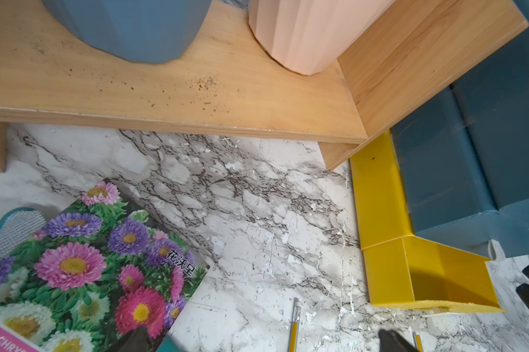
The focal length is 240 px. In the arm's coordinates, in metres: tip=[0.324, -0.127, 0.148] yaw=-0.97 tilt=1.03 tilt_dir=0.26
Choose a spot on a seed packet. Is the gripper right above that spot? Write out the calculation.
Seed packet: at (61, 268)
Going straight down, the gripper lands at: (183, 339)
Error right in the picture ~ -0.091 m
Error up in the picture ~ 0.041 m
Picture right, in the arm's axes = (cos(yaw), sin(yaw)) = (cos(-0.97), sin(-0.97)) = (0.565, -0.825)
Picture up, in the arm's axes = (-sin(yaw), cos(yaw)) = (0.825, 0.565)
Move = error right * picture right + error up * picture up = -0.091 * (0.565, -0.825) + 0.041 * (0.825, 0.565) = (-0.018, 0.098) m
Goal = tip + move = (0.324, -0.127) + (-0.018, 0.098) = (0.306, -0.029) m
Distance to move = sqrt((-0.018)**2 + 0.098**2) = 0.100 m
Lined up (within 0.02 m)? 0.100 >= 0.02, so no
